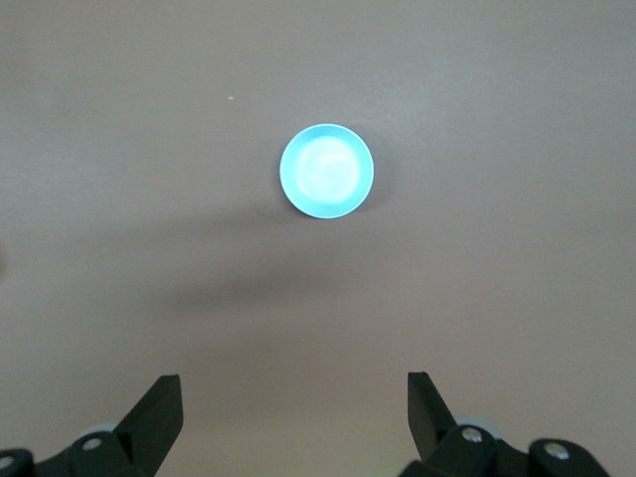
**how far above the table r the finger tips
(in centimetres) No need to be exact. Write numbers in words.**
thirty-nine centimetres

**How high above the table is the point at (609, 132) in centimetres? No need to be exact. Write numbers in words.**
zero centimetres

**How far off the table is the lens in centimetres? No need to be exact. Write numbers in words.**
fifty-four centimetres

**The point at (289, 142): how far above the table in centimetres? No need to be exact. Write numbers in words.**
two centimetres

